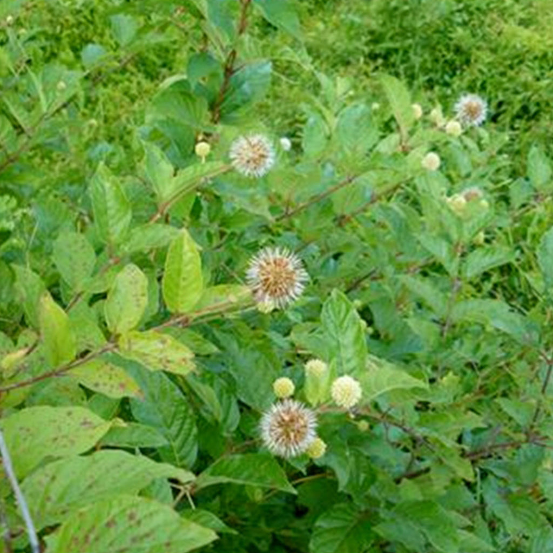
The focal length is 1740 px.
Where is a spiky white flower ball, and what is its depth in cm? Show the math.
Location: (276, 276)
Opposite edges: (249, 262), (302, 290)
Apparent size = sqrt((302 - 249)**2 + (290 - 262)**2) = 60 px
Actual size ~ 3.4 cm
Distance = focal length * actual size / apparent size = 1740 * 3.4 / 60 = 98.6 cm
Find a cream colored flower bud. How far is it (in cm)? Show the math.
Location: (345, 391)
Opposite edges: (339, 376), (352, 406)
Apparent size = sqrt((352 - 339)**2 + (406 - 376)**2) = 33 px
Actual size ~ 1.8 cm
Distance = focal length * actual size / apparent size = 1740 * 1.8 / 33 = 94.9 cm
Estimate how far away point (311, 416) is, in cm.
97.1
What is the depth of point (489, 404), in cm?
121.5
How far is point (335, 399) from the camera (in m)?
0.94
